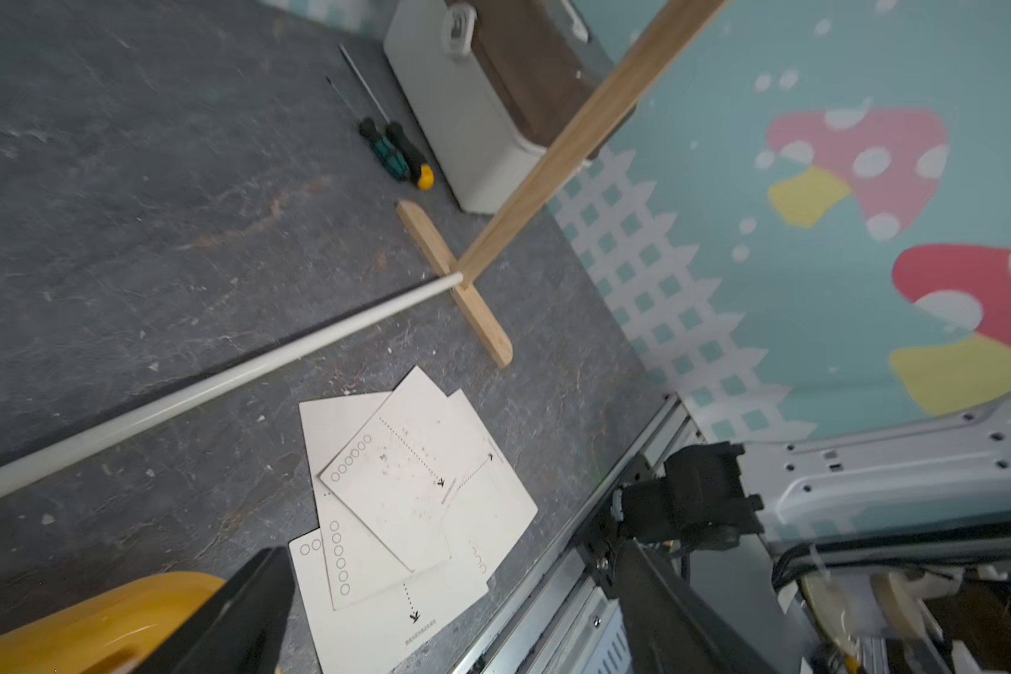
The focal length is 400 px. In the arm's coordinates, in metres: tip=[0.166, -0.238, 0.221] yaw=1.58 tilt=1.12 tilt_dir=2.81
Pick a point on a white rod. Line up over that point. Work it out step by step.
White rod: at (150, 412)
Where the gripper would land: (257, 592)
Offset right in the image ~ -0.086 m
Offset up in the image ~ 0.090 m
Image right, in the arm's axes = (cos(yaw), sin(yaw)) = (cos(1.58), sin(1.58)) = (-0.009, 1.000)
Image up, in the arm's axes = (-sin(yaw), cos(yaw)) = (-1.000, -0.009)
Move = offset right * image right + offset up * image up = -0.086 * (-0.009, 1.000) + 0.090 * (-1.000, -0.009) = (-0.089, -0.087) m
Target = tip + move = (0.166, -0.238) + (-0.089, -0.087) = (0.077, -0.325) m
Distance to move = sqrt((-0.089)**2 + (-0.087)**2) = 0.124 m
Already lined up (within 0.02 m)? 0.124 >= 0.02, so no
